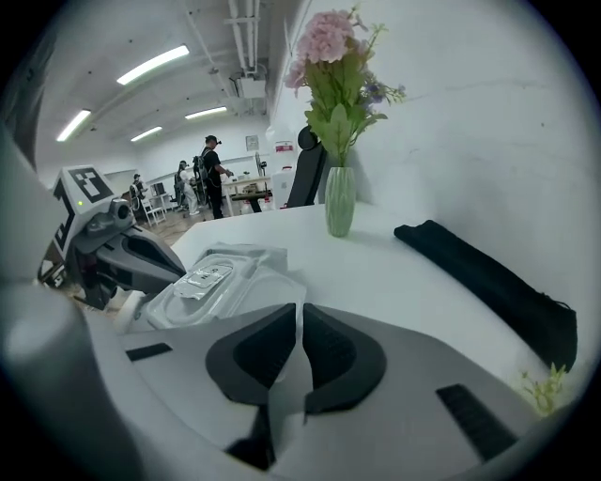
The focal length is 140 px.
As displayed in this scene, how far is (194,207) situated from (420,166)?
472.1 centimetres

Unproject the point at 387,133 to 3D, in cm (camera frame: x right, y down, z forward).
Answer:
(24.5, -29.2, 31.4)

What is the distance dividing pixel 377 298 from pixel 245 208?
7.055 feet

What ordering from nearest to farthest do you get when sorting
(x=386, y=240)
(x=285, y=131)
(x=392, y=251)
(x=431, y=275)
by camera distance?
(x=431, y=275), (x=392, y=251), (x=386, y=240), (x=285, y=131)

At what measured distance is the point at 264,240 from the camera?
0.28m

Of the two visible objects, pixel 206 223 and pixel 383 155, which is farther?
pixel 206 223

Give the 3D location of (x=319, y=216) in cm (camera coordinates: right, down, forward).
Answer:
(5.1, -5.5, 37.8)

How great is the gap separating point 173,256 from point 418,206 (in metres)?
0.49

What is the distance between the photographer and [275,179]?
4.550 ft

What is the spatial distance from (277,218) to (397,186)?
34.6 cm

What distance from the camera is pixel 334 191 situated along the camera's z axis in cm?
22.5

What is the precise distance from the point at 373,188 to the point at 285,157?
46.08 inches

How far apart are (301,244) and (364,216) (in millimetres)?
215

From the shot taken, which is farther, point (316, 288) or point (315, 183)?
point (315, 183)

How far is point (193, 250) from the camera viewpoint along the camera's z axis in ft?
0.85

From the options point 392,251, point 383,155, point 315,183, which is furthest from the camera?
point 315,183

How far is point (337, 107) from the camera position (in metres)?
0.13

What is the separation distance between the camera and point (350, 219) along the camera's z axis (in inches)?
9.76

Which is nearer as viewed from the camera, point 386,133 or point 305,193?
point 386,133

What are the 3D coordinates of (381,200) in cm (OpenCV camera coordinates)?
(25.8, -11.6, 41.1)

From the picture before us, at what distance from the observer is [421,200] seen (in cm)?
27.3

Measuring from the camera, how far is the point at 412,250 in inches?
8.31

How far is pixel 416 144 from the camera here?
0.24m
